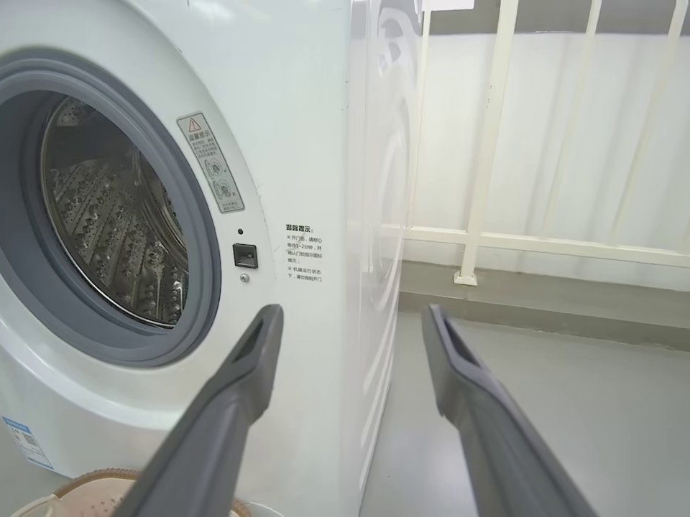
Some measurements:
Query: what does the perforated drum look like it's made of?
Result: shiny metal
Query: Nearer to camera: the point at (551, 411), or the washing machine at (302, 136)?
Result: The washing machine at (302, 136).
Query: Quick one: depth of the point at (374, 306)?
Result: Around 41.9 centimeters.
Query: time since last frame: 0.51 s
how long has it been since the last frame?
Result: 0.51 s
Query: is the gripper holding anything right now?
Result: no, nothing
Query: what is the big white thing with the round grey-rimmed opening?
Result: it's a front-loading washing machine.
